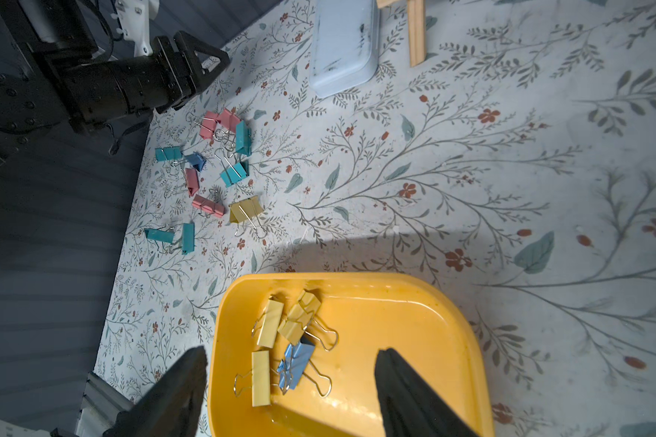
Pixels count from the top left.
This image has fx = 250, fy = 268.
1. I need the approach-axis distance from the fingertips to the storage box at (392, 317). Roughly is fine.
11 centimetres
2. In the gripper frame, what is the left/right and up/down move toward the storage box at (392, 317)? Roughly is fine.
9 centimetres to the right, 10 centimetres down
